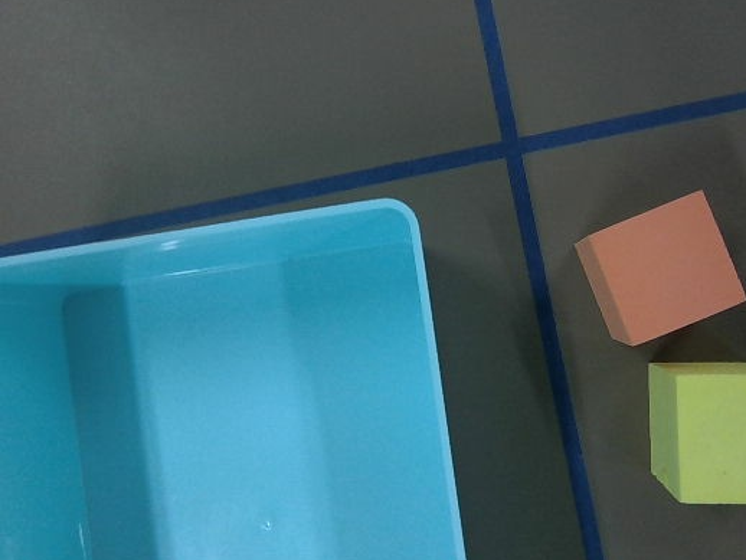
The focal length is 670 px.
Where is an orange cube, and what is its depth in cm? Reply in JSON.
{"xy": [660, 271], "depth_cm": 34.0}
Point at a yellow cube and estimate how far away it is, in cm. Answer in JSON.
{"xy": [725, 432], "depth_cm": 33.6}
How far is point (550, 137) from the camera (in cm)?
40.3
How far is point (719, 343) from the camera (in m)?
0.40
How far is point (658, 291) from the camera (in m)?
0.34
